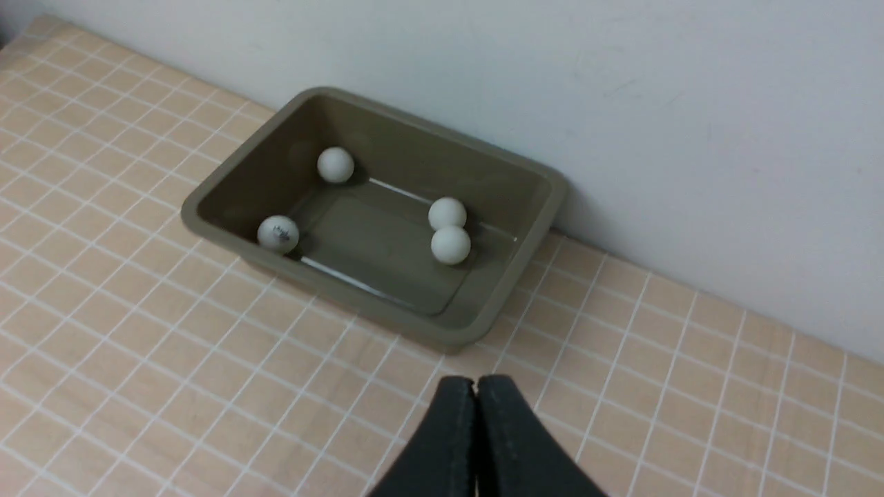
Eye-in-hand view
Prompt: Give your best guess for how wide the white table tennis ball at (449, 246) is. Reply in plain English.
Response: Looks like 3.9 cm.

